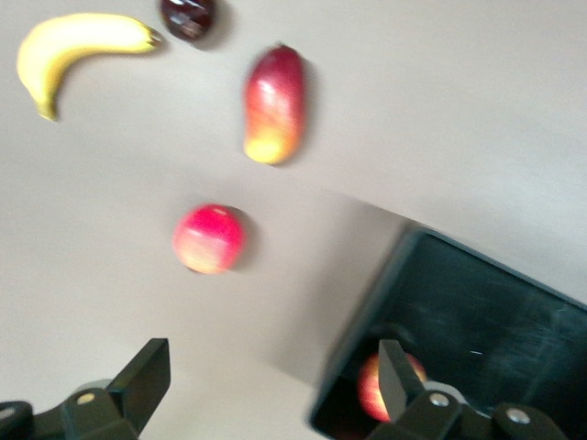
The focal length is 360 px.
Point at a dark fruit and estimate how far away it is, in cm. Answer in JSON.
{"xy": [188, 18], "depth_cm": 36.6}
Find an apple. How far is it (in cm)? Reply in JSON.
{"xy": [208, 237], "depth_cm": 38.3}
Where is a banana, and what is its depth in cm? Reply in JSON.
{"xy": [66, 38], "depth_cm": 40.5}
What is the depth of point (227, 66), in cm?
41.3
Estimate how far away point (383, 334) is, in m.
0.437
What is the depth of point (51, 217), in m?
0.499
